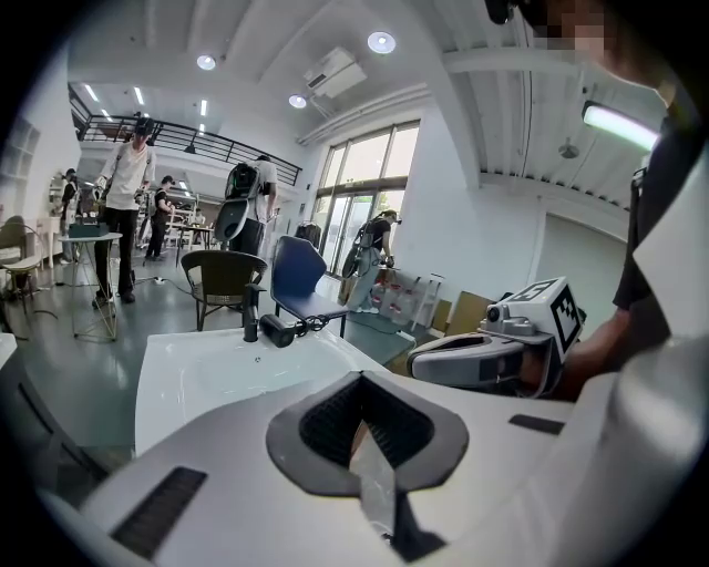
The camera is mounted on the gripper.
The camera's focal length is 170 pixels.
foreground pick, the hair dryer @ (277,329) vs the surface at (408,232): the hair dryer @ (277,329)
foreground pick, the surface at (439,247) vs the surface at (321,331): the surface at (321,331)
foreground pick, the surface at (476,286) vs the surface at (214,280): the surface at (214,280)
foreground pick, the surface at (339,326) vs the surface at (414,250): the surface at (339,326)
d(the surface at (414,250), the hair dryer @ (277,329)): 2.73 meters
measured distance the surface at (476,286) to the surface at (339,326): 2.03 meters
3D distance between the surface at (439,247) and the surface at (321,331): 2.51 meters
